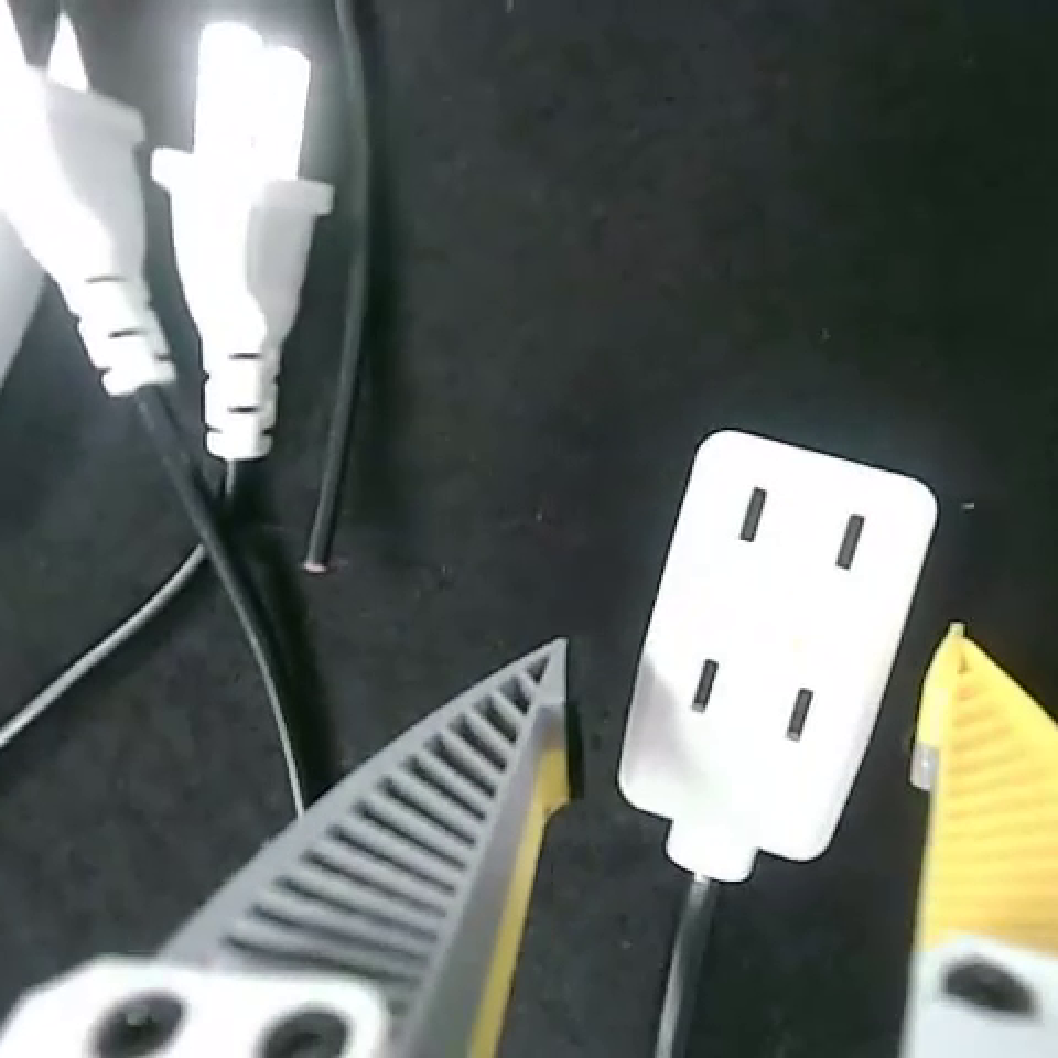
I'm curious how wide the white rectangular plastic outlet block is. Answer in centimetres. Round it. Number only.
3
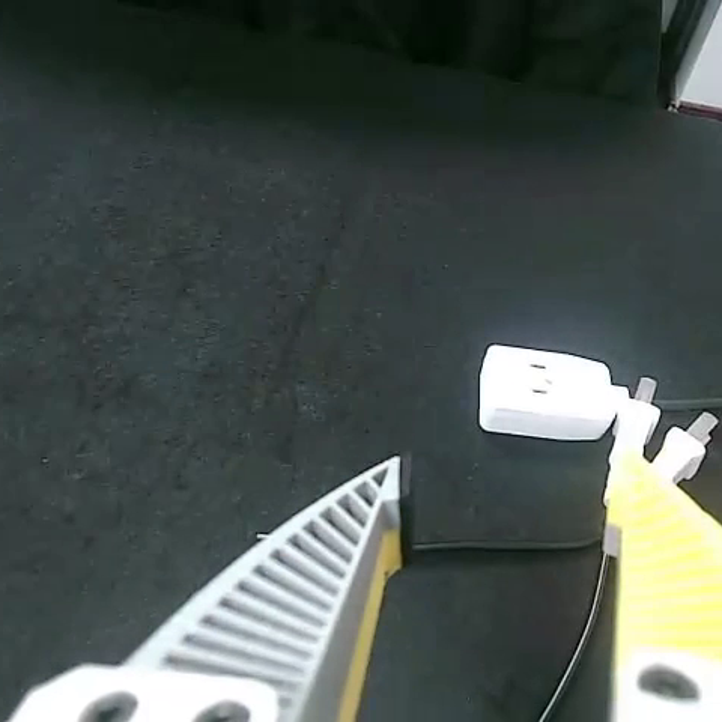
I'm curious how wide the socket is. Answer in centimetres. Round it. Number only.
3
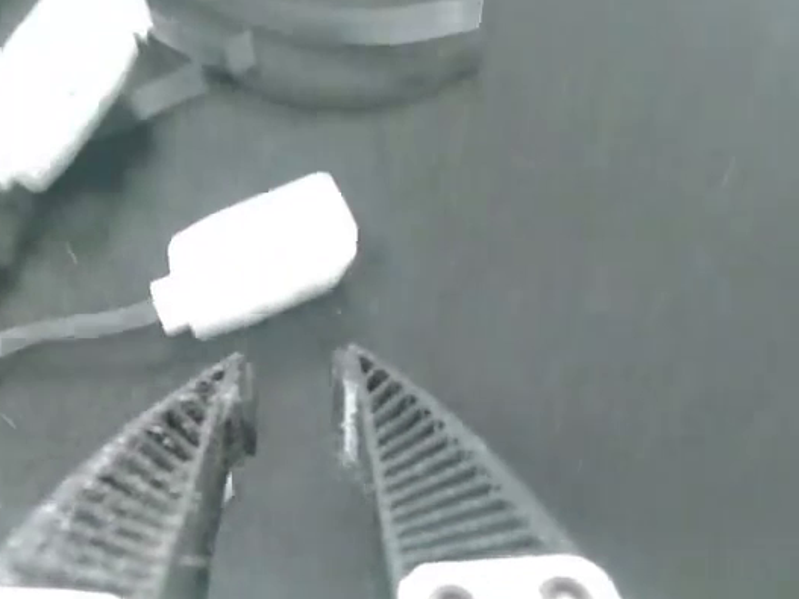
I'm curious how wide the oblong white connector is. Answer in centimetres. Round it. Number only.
3
